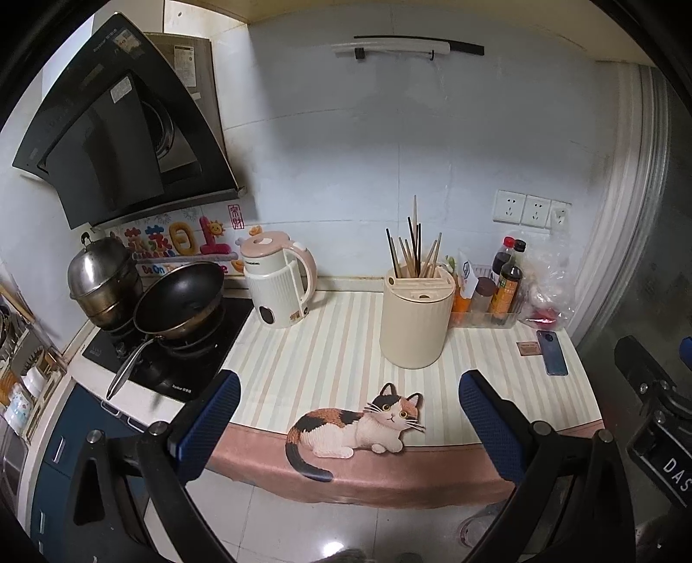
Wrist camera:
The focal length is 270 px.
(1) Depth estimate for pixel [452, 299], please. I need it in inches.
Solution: Around 19.7 in
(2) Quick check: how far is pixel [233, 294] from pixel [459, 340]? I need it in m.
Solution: Around 0.734 m
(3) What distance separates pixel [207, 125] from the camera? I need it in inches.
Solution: Around 16.6 in
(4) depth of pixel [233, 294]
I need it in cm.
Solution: Around 86.4 cm
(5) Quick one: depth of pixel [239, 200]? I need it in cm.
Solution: Around 69.4 cm
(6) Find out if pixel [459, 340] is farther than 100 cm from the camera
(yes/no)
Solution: No
